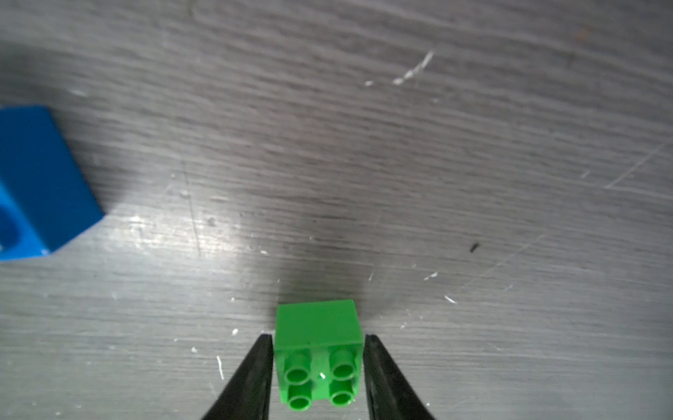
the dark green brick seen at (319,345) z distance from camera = 0.086 metres
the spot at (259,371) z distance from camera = 0.075 metres
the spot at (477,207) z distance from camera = 0.086 metres
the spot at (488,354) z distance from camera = 0.124 metres
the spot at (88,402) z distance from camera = 0.115 metres
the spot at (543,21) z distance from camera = 0.063 metres
